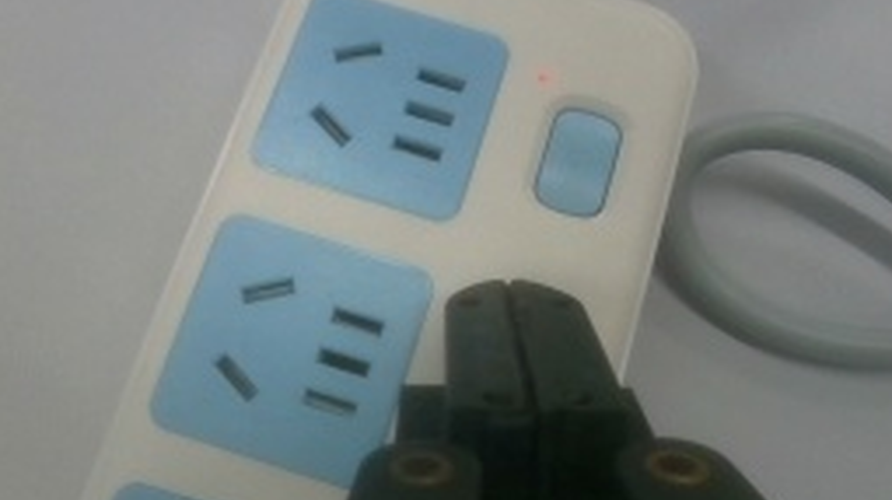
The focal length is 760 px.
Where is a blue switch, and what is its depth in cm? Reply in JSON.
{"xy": [578, 159], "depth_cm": 12.2}
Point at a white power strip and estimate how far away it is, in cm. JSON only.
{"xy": [400, 225], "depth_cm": 11.8}
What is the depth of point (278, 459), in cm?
10.9
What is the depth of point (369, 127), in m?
0.121
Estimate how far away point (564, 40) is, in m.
0.127
